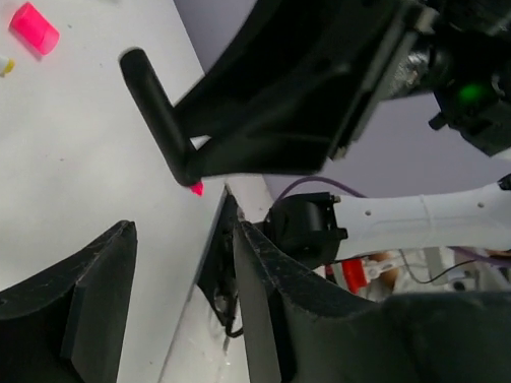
What is the depth value of the pink cap in cm?
Approx. 29.0 cm.

Hey, how wide's the pink cap in cm?
Approx. 2.1 cm.

